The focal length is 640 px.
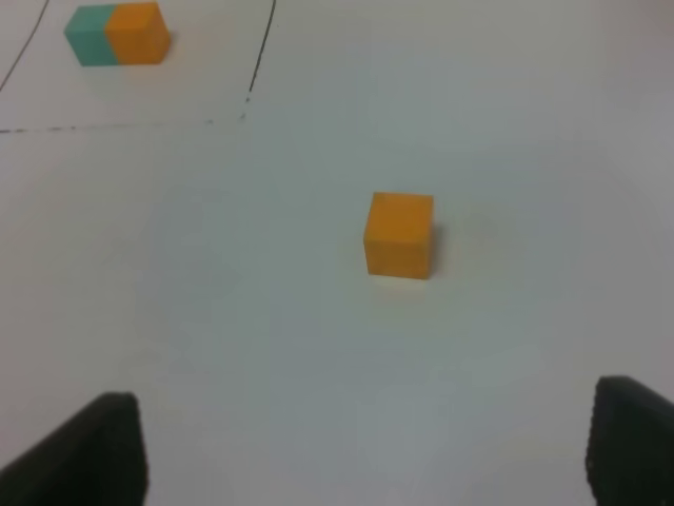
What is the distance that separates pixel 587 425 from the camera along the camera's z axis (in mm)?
351

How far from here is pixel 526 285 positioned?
410mm

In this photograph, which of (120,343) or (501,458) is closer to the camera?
(501,458)

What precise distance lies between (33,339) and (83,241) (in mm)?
82

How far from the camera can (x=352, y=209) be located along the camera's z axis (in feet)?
1.524

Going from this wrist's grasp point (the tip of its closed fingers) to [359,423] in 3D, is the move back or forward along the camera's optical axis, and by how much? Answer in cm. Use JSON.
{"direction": "forward", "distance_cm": 24.4}

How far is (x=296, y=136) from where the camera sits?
1.704ft

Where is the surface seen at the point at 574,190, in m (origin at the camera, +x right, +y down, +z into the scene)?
(0.166, -0.045, 0.455)

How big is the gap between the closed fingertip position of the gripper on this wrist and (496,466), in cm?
25.0

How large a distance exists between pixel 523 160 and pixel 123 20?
370 millimetres

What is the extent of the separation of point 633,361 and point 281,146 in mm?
297

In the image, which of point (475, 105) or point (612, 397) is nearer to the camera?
point (612, 397)

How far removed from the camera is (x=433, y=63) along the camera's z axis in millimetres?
559

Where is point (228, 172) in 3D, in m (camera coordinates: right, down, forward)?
(-0.087, -0.064, 0.501)

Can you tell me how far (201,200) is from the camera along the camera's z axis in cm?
48.4

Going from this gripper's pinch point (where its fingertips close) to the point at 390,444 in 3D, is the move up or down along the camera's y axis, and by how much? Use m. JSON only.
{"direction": "down", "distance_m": 0.075}

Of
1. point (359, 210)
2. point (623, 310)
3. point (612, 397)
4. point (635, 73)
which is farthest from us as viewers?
point (635, 73)

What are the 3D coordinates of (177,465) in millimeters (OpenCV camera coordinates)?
(-90, 117, 359)

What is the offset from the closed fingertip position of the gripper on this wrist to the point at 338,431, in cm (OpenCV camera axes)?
(-0.3, 7.0, 24.2)

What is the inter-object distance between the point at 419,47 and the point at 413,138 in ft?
0.388

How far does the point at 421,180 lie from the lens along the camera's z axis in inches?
18.73

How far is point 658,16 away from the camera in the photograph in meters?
0.570

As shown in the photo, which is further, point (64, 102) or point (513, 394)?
point (64, 102)

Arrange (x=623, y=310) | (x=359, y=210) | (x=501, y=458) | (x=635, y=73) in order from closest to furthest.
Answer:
(x=501, y=458) < (x=623, y=310) < (x=359, y=210) < (x=635, y=73)

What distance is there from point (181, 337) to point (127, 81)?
0.287 meters

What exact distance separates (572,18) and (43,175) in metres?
0.472

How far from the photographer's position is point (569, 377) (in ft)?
1.210
